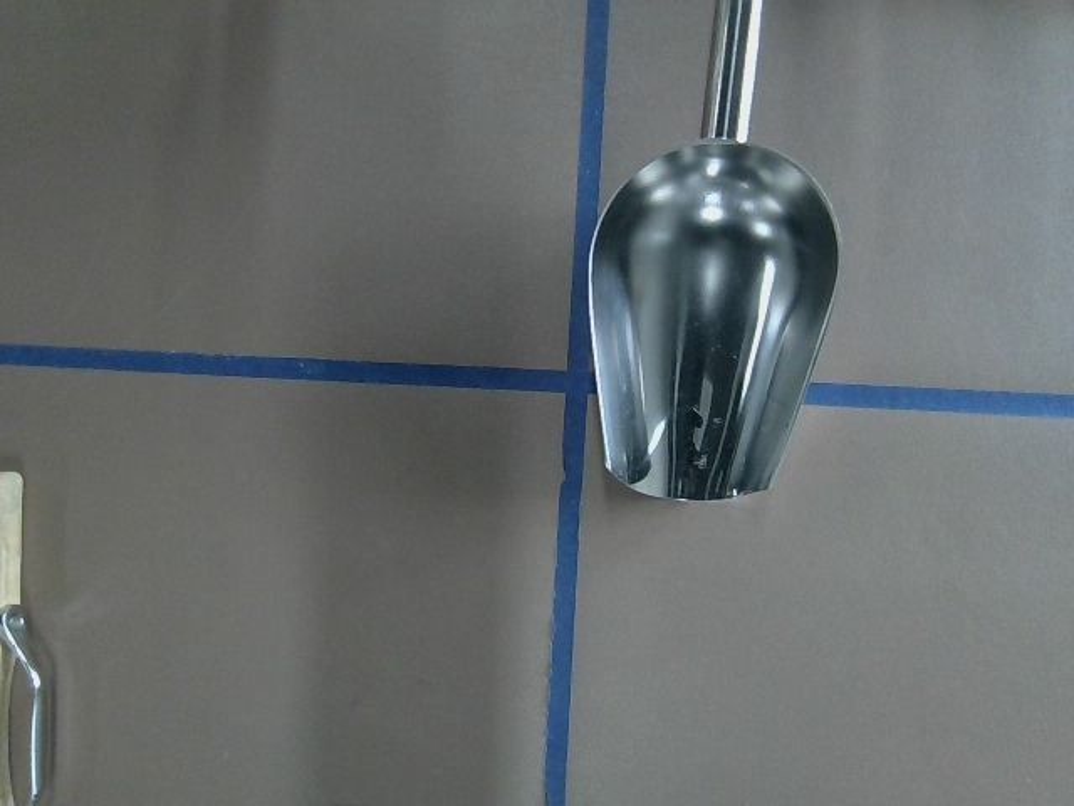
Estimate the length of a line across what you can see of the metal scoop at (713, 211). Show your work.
Real size ≈ 18.5 cm
Edge pixels: (713, 39), (713, 497)
Apparent size = 497 - 39 = 458 px
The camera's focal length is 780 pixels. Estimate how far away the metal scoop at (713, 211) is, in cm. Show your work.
Depth = focal length · real size / apparent size = 780 · 18.5 / 458 = 31.5 cm
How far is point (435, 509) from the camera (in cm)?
35.4
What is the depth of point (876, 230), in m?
0.341
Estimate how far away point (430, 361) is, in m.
0.355
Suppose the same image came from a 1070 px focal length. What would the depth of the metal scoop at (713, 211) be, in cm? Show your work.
Depth = focal length · real size / apparent size = 1070 · 18.5 / 458 = 43.2 cm
